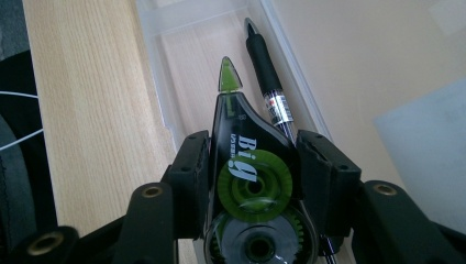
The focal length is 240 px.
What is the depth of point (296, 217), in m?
0.08
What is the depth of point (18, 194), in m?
0.21
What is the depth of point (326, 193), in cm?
7.1
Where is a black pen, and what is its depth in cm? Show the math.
Location: (269, 83)
Endpoints: (258, 84), (277, 77)
Span in pixels = √((277 - 258)² + (84 - 77)²) = 20 px
Actual span ≈ 1.1 cm
Depth = focal length · actual span / span in pixels = 240 · 1.1 / 20 = 13.2 cm
